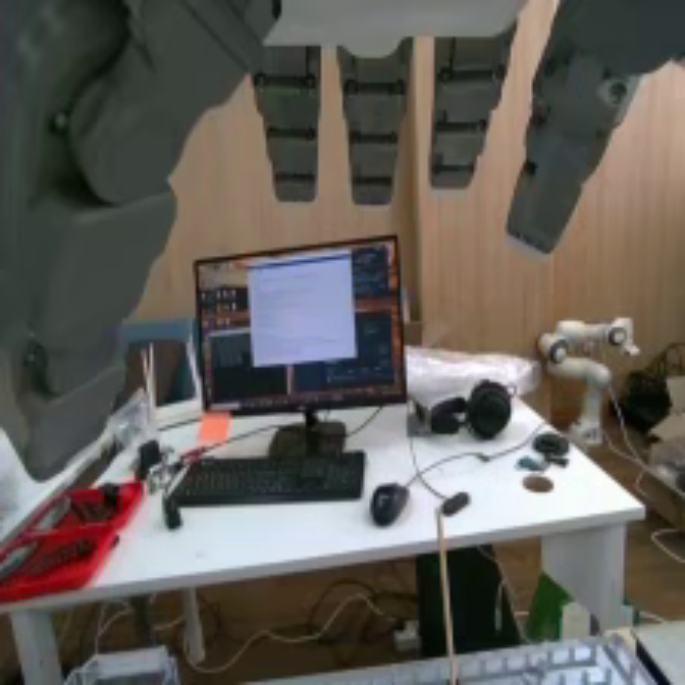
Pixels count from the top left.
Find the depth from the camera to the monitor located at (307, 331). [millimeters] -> Estimated at 1054mm.
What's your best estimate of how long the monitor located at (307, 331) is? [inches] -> Best guess, 20.0in.
